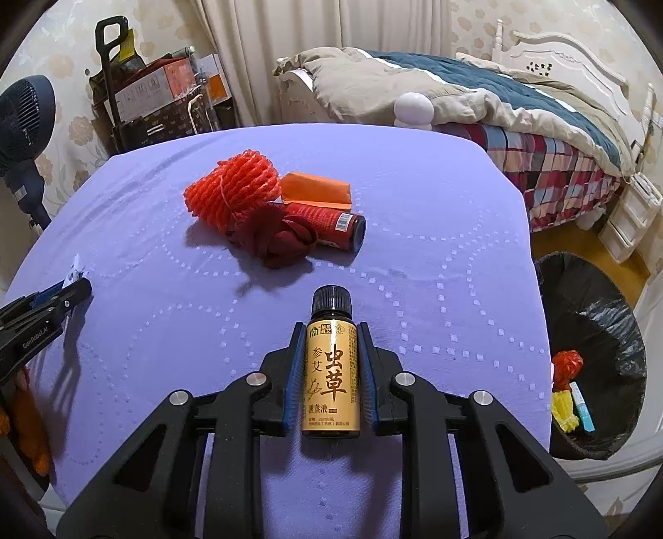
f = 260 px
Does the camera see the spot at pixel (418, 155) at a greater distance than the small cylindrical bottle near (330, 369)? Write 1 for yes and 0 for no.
1
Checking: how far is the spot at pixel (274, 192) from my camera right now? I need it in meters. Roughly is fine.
about 0.18 meters
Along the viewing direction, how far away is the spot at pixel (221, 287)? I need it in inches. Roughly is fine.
about 6 inches
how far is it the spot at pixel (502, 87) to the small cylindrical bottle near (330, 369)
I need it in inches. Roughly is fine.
about 34 inches
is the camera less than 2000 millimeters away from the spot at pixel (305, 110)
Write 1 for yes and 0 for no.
1
